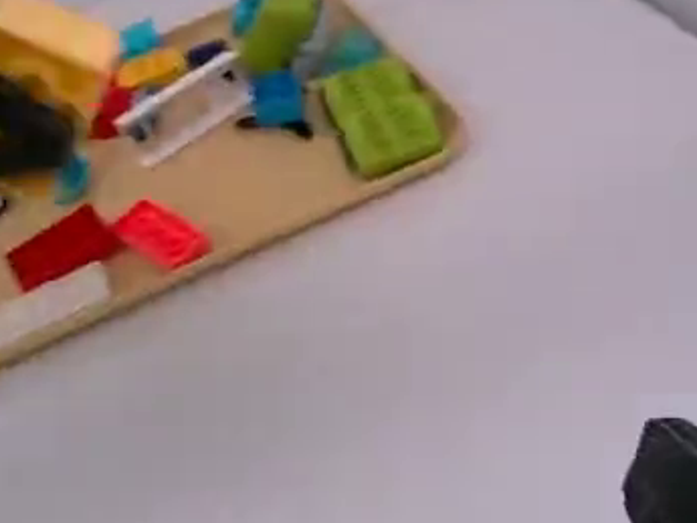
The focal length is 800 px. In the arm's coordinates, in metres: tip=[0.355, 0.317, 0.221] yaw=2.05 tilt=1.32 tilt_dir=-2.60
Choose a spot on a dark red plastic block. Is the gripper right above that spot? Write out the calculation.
Dark red plastic block: at (61, 247)
Where the gripper would land: below the image
Error right in the image ≈ -0.182 m
Error up in the image ≈ 0.296 m
Image right, in the arm's axes = (cos(yaw), sin(yaw)) = (cos(2.05), sin(2.05)) = (-0.461, 0.887)
Image up, in the arm's axes = (-sin(yaw), cos(yaw)) = (-0.887, -0.461)
Move = error right × image right + error up × image up = -0.182 × (-0.461, 0.887) + 0.296 × (-0.887, -0.461) = (-0.179, -0.298) m
Target = tip + move = (0.355, 0.317) + (-0.179, -0.298) = (0.176, 0.019) m
Distance to move = √((-0.179)² + (-0.298)²) = 0.348 m
Lined up (within 0.02 m)? 0.348 ≥ 0.02, so no
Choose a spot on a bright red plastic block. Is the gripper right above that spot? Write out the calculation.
Bright red plastic block: at (158, 235)
Where the gripper would land: below the image
Error right in the image ≈ -0.122 m
Error up in the image ≈ 0.301 m
Image right, in the arm's axes = (cos(yaw), sin(yaw)) = (cos(2.05), sin(2.05)) = (-0.461, 0.887)
Image up, in the arm's axes = (-sin(yaw), cos(yaw)) = (-0.887, -0.461)
Move = error right × image right + error up × image up = -0.122 × (-0.461, 0.887) + 0.301 × (-0.887, -0.461) = (-0.211, -0.247) m
Target = tip + move = (0.355, 0.317) + (-0.211, -0.247) = (0.144, 0.070) m
Distance to move = √((-0.211)² + (-0.247)²) = 0.325 m
Lined up (within 0.02 m)? 0.325 ≥ 0.02, so no
